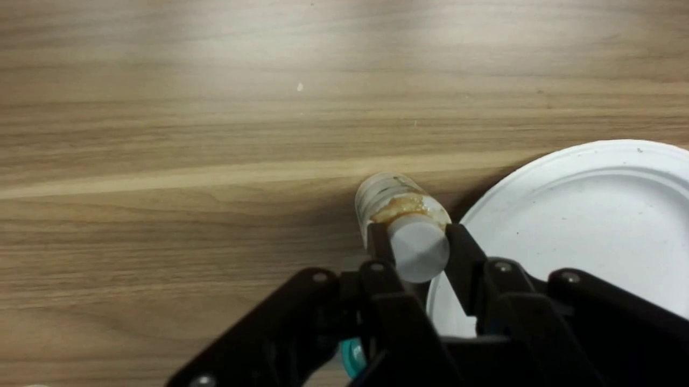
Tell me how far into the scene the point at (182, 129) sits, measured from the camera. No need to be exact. 24 cm
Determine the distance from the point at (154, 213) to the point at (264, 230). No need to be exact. 7 cm
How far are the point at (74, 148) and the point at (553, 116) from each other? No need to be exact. 30 cm
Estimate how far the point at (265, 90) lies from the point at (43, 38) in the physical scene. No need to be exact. 13 cm
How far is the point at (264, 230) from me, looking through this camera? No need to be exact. 26 cm
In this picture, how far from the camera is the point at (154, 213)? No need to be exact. 25 cm
